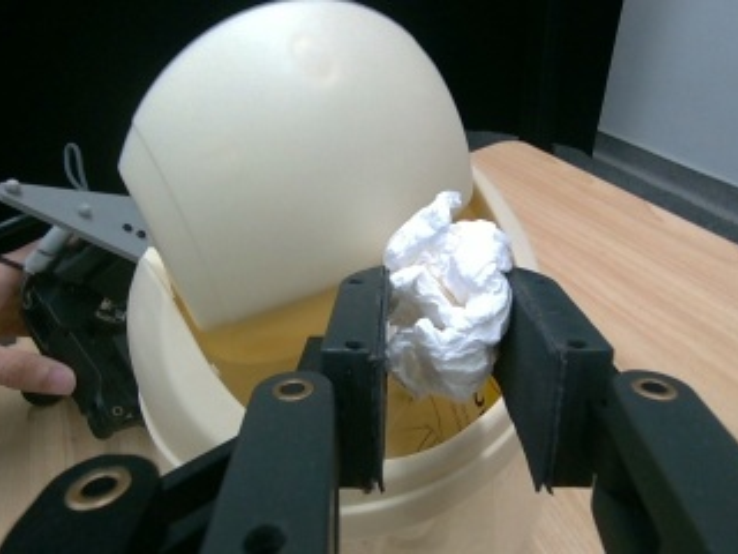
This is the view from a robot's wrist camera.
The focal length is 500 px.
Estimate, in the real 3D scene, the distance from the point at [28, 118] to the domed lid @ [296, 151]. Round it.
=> About 113 centimetres, straight-line.
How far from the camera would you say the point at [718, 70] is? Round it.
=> Depth: 129 centimetres.
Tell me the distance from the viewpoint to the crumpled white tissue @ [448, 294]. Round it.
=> About 10 centimetres from the camera.
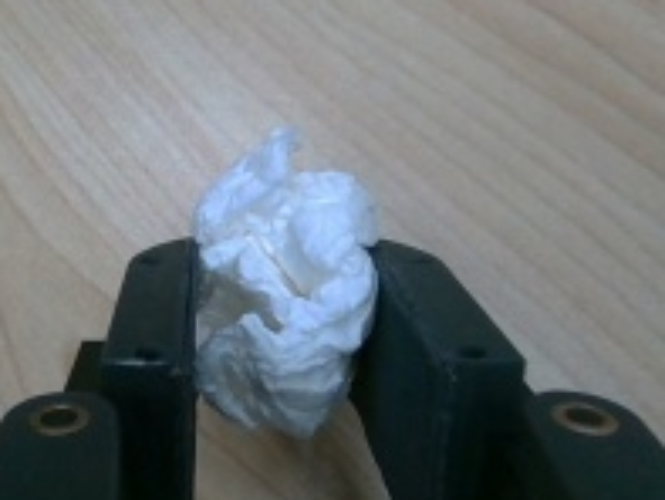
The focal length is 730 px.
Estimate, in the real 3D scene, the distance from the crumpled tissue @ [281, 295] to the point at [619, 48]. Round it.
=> About 10 centimetres, straight-line.
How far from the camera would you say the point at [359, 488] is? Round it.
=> Depth: 12 centimetres.
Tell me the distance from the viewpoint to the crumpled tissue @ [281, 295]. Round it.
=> About 9 centimetres from the camera.
